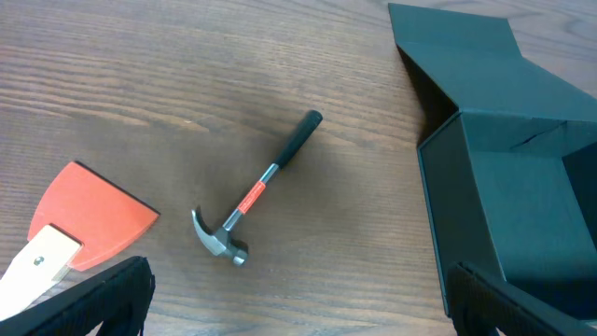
If this image is rotated 90 degrees counterclockwise, would the orange scraper end up above or below the gripper? -> below
For 'the gripper does not have the orange scraper on its ___ side' to be inaccurate in the camera view, which word goes in the blank, right or left? -> left
